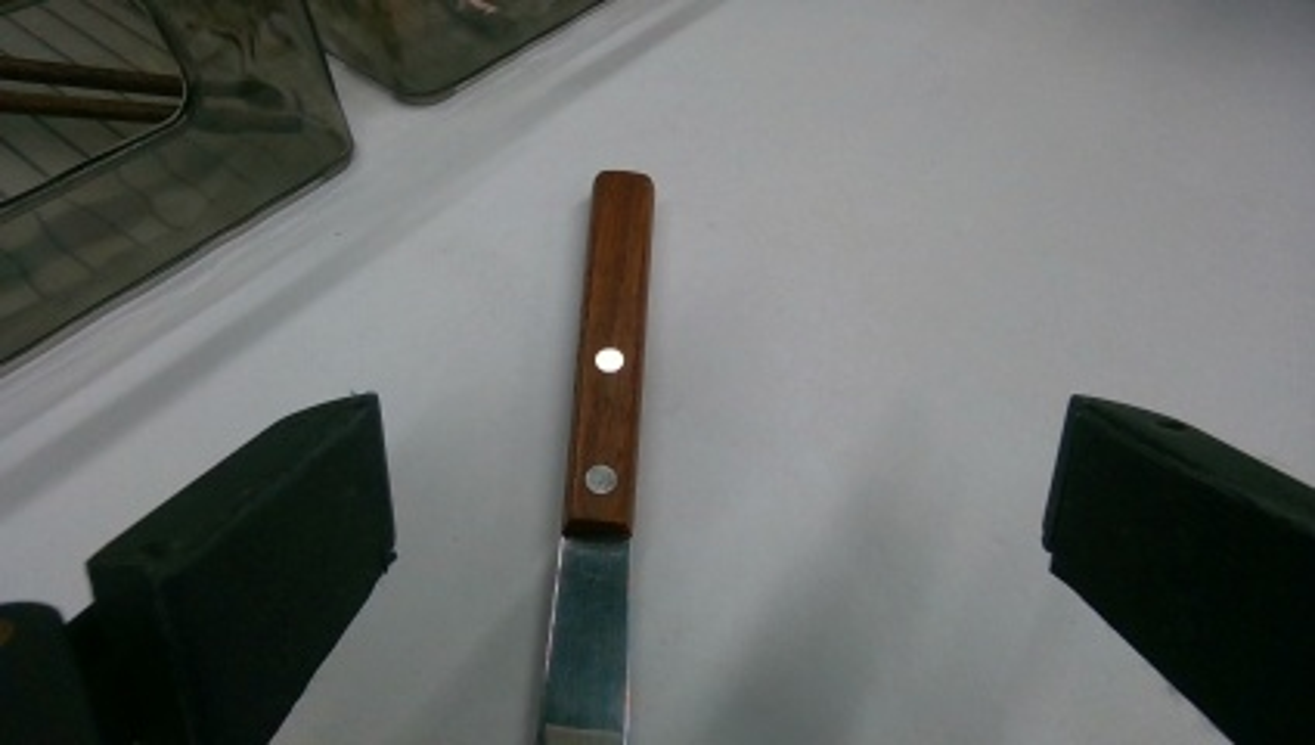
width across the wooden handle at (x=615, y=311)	14 mm
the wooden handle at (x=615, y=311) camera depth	150 mm
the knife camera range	113 mm
